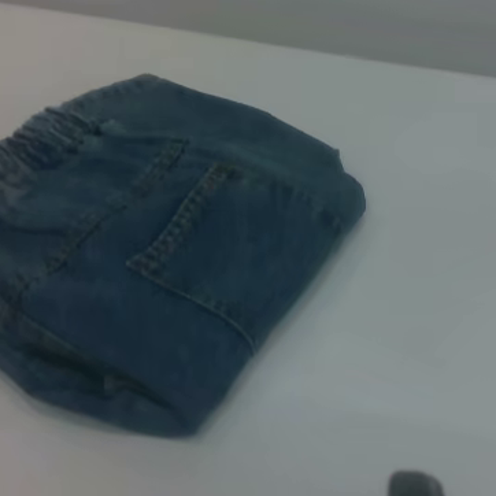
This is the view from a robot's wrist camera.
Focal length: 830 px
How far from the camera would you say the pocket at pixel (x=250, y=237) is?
21.9 inches
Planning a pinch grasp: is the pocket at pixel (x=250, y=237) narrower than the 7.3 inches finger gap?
Yes
